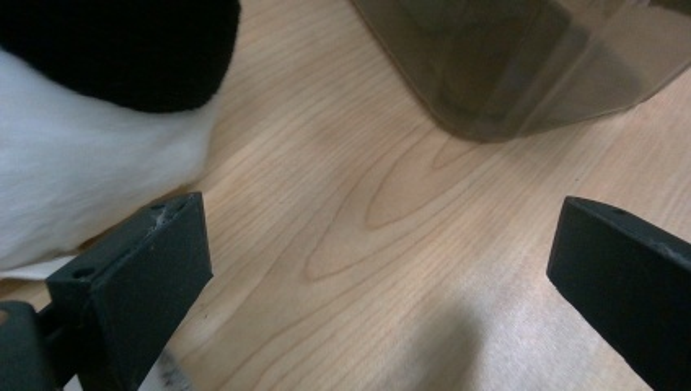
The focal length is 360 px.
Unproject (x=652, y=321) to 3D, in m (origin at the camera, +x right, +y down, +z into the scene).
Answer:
(0.054, 0.022, 0.062)

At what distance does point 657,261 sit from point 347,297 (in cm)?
7.7

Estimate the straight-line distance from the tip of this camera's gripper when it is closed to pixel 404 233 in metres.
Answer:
0.018

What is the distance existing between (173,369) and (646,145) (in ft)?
0.677

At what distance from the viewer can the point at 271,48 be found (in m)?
0.172

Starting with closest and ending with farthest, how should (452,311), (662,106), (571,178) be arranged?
(452,311)
(571,178)
(662,106)

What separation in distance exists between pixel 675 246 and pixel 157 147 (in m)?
0.109

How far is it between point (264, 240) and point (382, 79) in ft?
0.314

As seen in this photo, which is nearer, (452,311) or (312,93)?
(452,311)

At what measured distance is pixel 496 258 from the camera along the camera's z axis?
12.4 cm

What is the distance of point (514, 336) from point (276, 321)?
7.4 cm

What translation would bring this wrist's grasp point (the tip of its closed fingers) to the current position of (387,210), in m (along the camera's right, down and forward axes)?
(0.006, -0.002, 0.016)

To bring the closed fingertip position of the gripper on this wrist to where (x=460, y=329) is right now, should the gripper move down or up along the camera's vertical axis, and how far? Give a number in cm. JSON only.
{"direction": "down", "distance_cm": 3.4}

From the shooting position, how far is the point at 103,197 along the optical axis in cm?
8.3

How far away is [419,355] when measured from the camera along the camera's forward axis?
0.345 ft

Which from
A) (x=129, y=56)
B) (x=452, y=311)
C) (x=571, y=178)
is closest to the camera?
(x=129, y=56)

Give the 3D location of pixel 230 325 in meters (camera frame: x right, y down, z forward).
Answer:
(-0.034, 0.038, 0.105)

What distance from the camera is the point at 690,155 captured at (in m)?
0.158

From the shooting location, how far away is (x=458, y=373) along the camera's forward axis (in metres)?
0.103

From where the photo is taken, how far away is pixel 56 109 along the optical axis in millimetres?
64

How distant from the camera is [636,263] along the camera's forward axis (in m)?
0.064

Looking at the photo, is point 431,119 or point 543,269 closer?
point 543,269

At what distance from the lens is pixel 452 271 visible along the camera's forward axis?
120 mm

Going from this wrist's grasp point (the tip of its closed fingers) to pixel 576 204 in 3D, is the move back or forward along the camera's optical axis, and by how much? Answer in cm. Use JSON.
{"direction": "back", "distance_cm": 3.7}

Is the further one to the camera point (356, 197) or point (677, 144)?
point (677, 144)

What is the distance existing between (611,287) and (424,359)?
5.5 cm

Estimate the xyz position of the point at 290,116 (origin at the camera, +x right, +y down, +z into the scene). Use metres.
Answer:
(-0.023, -0.034, 0.150)
